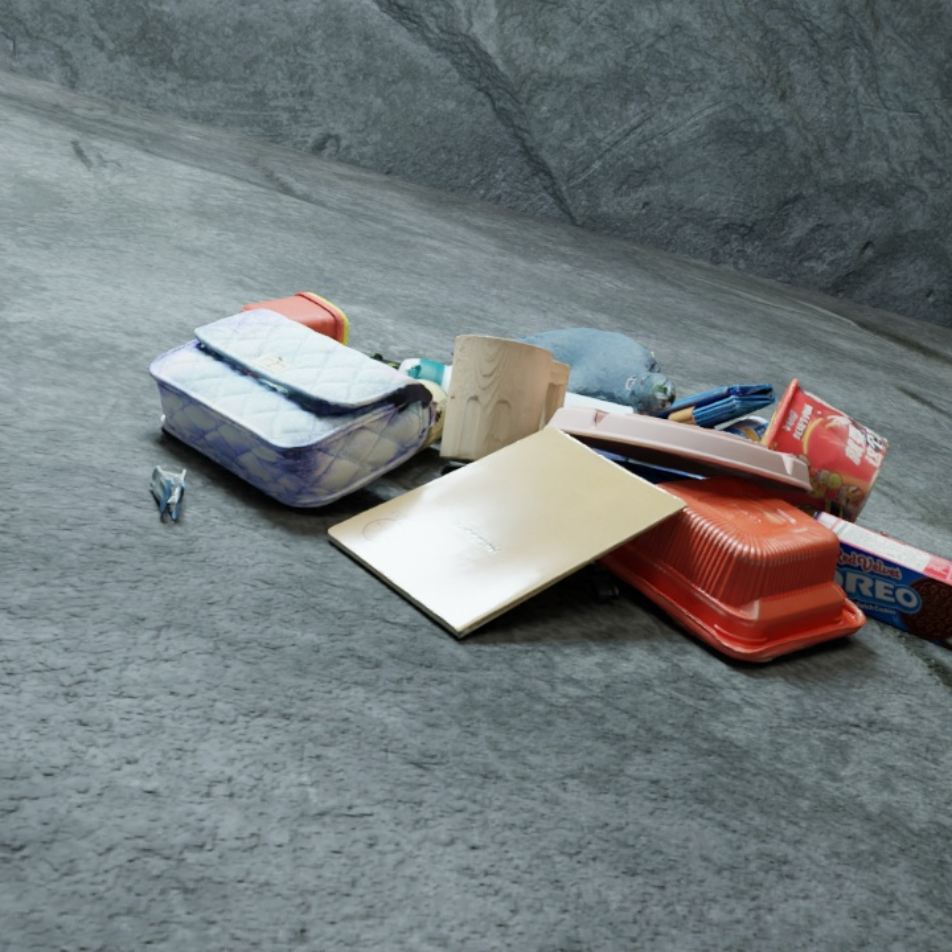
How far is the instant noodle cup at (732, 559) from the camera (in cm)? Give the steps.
Edges: (656, 484), (853, 633)
Physical span ≈ 18.7 cm
Span in pixels = sqrt((853 - 656)^2 + (633 - 484)^2) = 247 px
Focal length ≈ 1210 px
Distance from the camera = focal length * physical span / span in pixels = 1210 * 18.7 / 247 = 91.6 cm
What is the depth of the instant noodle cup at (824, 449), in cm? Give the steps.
Edges: (770, 419), (872, 487)
Physical span ≈ 11.7 cm
Span in pixels = sqrt((872 - 770)^2 + (487 - 419)^2) = 123 px
Distance from the camera = focal length * physical span / span in pixels = 1210 * 11.7 / 123 = 115.1 cm
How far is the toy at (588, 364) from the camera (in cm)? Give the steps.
Edges: (520, 340), (673, 386)
Physical span ≈ 17.0 cm
Span in pixels = sqrt((673 - 520)^2 + (386 - 340)^2) = 160 px
Distance from the camera = focal length * physical span / span in pixels = 1210 * 17.0 / 160 = 128.6 cm
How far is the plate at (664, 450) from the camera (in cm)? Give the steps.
Edges: (553, 416), (809, 477)
Physical span ≈ 22.0 cm
Span in pixels = sqrt((809 - 553)^2 + (477 - 416)^2) = 263 px
Distance from the camera = focal length * physical span / span in pixels = 1210 * 22.0 / 263 = 101.2 cm
